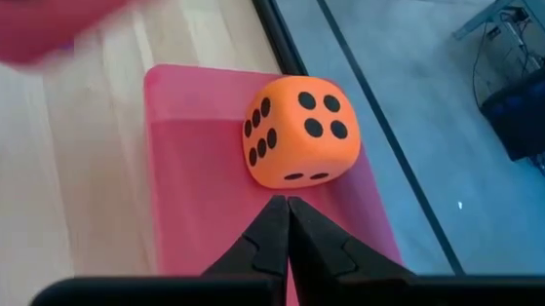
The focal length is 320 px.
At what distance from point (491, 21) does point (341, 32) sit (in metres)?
1.62

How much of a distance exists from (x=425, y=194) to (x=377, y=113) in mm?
519

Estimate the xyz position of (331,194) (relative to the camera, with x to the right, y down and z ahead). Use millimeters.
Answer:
(61, 43, 329)

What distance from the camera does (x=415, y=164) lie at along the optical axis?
5.994 feet

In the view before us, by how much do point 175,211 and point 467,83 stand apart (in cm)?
278.1

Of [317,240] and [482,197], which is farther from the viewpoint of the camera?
[482,197]

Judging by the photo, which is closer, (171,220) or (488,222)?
(171,220)

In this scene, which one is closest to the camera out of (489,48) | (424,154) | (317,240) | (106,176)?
(317,240)

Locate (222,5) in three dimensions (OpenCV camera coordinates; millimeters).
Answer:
(-60, -177, 377)

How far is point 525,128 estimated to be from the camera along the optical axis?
223.4 centimetres

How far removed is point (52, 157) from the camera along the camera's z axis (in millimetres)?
230

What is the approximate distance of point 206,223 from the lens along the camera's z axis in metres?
0.26

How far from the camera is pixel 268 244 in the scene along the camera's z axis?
70 millimetres

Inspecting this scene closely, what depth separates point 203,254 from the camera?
251mm

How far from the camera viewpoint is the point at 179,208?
258 millimetres

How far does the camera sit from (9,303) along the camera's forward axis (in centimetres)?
18.7

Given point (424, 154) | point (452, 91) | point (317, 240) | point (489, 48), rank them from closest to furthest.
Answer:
point (317, 240), point (424, 154), point (452, 91), point (489, 48)

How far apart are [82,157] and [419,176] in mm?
1842

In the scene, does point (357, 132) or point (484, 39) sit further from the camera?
point (484, 39)

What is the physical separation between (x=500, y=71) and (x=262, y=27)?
3167 mm

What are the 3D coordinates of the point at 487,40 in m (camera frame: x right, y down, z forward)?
(1.972, -1.031, 2.973)

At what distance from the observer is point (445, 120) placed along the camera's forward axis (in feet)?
7.05

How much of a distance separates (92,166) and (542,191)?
2.96 metres
